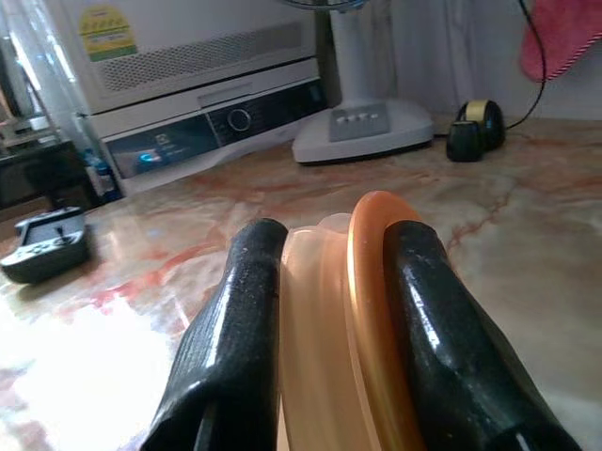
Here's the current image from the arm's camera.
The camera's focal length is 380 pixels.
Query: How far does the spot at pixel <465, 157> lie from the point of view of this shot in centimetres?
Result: 50.2 cm
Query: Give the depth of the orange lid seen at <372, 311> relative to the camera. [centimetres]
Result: 7.2 cm
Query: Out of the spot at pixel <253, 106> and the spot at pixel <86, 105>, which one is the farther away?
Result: the spot at pixel <253, 106>
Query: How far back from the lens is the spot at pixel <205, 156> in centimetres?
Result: 80.7 cm
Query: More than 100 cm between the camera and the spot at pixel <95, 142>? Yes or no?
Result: no
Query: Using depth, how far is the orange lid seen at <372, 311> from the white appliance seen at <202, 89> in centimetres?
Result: 81.6 cm
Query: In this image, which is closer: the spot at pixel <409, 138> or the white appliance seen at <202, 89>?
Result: the spot at pixel <409, 138>
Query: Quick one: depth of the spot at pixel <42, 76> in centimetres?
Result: 88.3 cm
